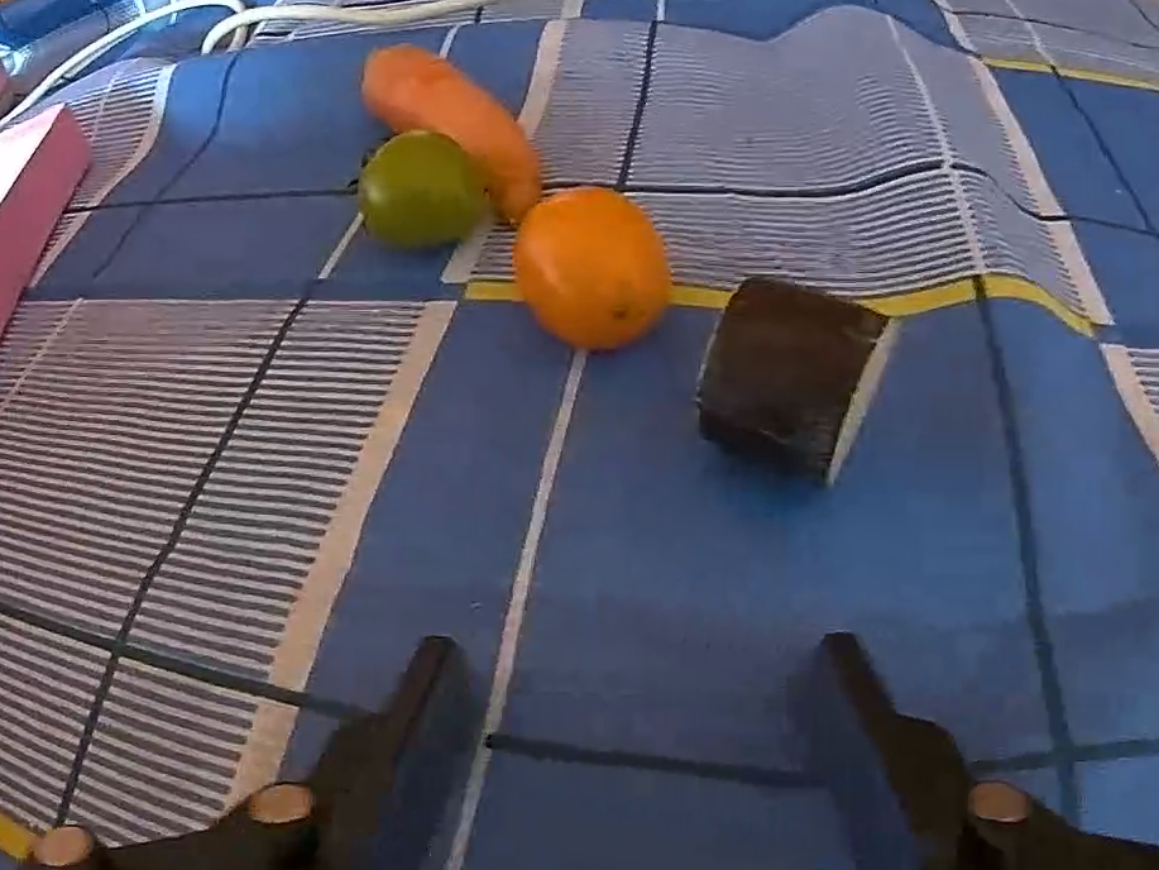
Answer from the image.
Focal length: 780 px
If a cover slid in from the right edge of the image, would the small orange fruit at pixel <593, 277> be hidden before or after the carrot at pixel <411, 89>?
[A] after
[B] before

[B]

If the image is cropped to the columns between its left edge and the small orange fruit at pixel <593, 277>'s center, is the green fruit at pixel <417, 186>'s center inside the crop?
[A] no
[B] yes

[B]

